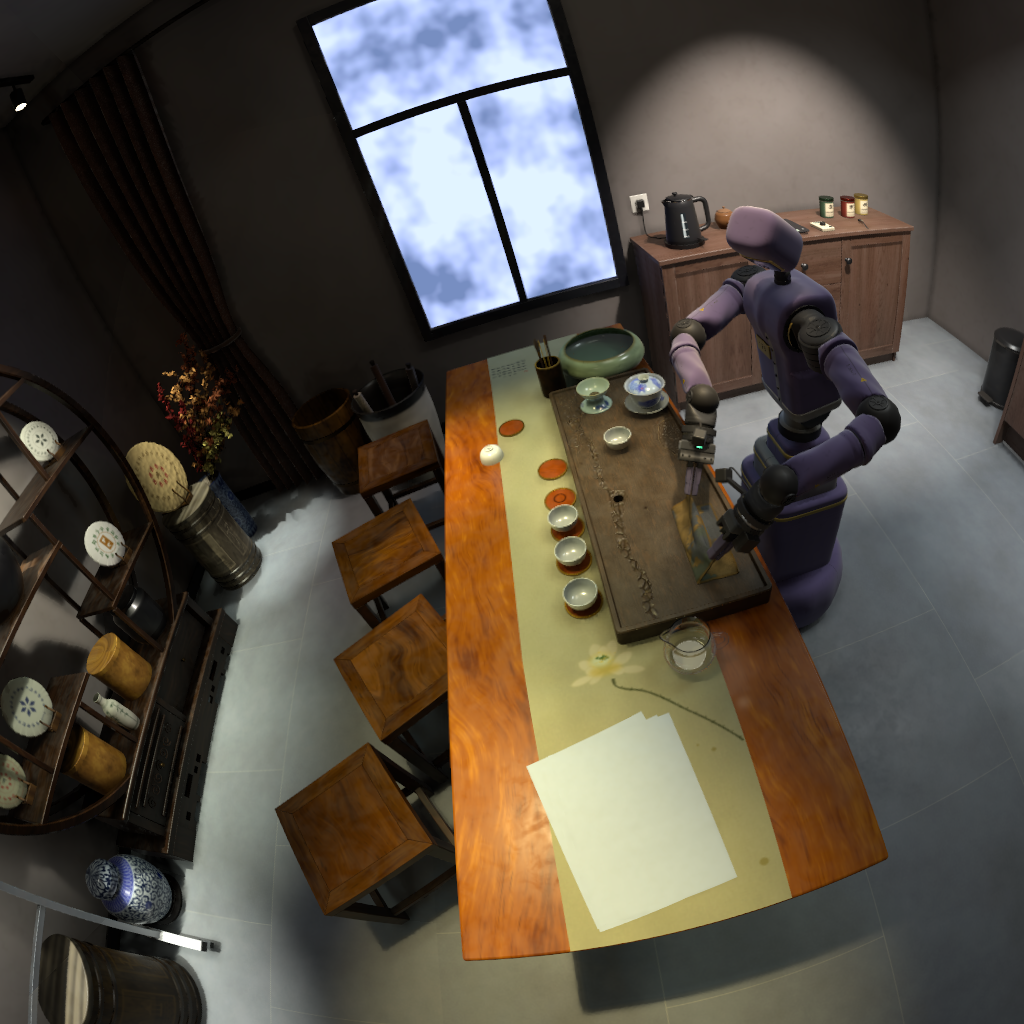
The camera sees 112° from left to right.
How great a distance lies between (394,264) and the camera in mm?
2177

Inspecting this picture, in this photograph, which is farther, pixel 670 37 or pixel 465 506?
pixel 670 37

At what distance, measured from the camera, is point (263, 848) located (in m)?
1.440

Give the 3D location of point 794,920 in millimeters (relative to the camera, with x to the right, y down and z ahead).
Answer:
(731, 1058, 931)

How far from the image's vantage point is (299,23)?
4.414 feet

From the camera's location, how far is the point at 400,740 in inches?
50.33

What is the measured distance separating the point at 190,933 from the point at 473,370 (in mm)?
2332

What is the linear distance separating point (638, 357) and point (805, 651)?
0.979 meters

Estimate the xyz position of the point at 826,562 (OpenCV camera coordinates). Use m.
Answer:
(0.979, 0.157, 1.432)

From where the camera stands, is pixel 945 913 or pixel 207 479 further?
pixel 207 479

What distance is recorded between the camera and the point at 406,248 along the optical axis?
216.2 centimetres

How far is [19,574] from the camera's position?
1.169m

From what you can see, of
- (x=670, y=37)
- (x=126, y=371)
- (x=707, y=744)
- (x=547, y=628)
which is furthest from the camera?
(x=126, y=371)

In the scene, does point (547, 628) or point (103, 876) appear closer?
point (547, 628)

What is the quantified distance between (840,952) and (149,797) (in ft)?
7.345

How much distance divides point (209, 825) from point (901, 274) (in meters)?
3.938

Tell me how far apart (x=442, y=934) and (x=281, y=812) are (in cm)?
58.2

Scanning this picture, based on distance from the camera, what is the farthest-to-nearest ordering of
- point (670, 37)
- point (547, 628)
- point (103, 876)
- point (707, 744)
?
point (670, 37) → point (103, 876) → point (547, 628) → point (707, 744)

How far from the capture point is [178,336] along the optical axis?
226.9 centimetres

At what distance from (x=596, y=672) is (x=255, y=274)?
7.666 feet

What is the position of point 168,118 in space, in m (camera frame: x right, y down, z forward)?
(-1.531, -1.754, 1.519)

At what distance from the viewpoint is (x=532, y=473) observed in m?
1.307

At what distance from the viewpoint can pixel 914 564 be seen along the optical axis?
152.2 centimetres
